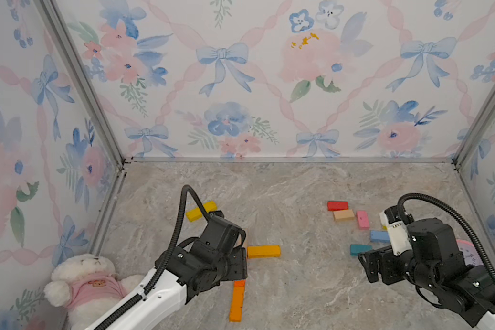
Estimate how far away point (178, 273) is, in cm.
55.7
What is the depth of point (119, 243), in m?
1.029
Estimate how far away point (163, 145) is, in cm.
121.9
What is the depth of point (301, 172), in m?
1.197
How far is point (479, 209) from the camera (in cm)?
115.9
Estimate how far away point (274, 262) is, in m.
0.984
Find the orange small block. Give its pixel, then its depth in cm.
(236, 308), 89.6 cm
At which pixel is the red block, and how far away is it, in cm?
(332, 205), 110.9 cm
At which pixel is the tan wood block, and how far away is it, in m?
(340, 215), 1.071 m
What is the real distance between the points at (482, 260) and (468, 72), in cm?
72.1
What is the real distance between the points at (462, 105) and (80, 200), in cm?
117.8
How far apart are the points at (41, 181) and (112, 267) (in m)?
0.276
